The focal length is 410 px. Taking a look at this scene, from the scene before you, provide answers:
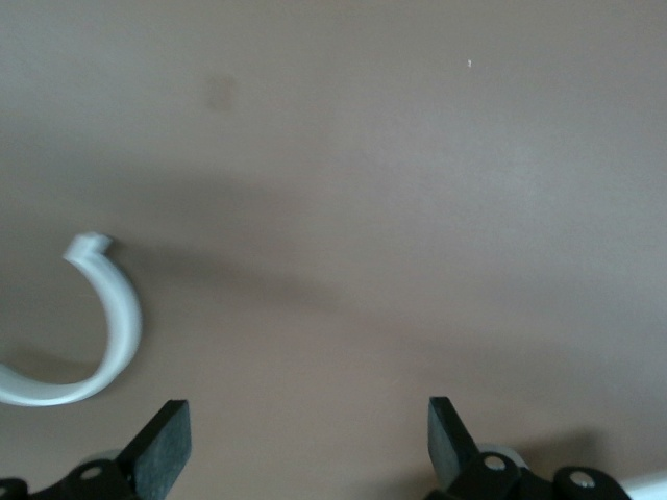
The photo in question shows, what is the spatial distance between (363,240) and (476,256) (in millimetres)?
109

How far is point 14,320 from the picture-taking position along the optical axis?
1.233ft

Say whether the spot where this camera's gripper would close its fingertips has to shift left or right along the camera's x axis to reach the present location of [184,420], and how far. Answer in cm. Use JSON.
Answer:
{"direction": "left", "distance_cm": 4.6}

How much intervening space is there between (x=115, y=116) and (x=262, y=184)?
13.6 centimetres

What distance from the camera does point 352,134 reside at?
0.353m

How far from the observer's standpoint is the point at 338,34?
13.22 inches

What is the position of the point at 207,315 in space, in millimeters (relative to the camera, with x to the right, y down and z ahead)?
(-122, 57, 382)

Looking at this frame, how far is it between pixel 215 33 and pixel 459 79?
20.9cm

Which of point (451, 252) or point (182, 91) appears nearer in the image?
point (182, 91)

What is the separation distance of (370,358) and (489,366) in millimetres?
120

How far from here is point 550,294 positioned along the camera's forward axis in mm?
390

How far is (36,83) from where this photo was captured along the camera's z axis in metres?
0.335

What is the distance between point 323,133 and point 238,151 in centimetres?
7.6

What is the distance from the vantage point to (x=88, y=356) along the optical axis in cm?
38.6

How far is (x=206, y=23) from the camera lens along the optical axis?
330 mm

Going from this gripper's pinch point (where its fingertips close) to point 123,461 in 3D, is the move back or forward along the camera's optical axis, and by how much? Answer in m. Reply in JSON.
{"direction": "back", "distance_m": 0.051}

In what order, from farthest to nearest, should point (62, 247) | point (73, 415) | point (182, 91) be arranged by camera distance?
point (73, 415) > point (62, 247) > point (182, 91)

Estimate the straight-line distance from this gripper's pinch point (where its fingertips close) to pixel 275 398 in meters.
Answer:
0.256

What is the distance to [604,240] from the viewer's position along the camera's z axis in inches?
14.97

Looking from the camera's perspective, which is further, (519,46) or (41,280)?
(41,280)

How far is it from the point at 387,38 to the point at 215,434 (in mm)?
407

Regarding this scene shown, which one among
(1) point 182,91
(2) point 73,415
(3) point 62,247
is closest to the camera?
(1) point 182,91

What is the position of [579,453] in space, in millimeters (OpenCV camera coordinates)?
(260, 213, 427)

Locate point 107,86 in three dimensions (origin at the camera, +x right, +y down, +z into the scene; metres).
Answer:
(-0.193, -0.141, 0.338)

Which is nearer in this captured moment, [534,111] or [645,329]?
[534,111]

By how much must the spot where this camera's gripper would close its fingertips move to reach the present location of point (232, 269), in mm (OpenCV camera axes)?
(-86, -49, 210)

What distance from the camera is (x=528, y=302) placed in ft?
1.281
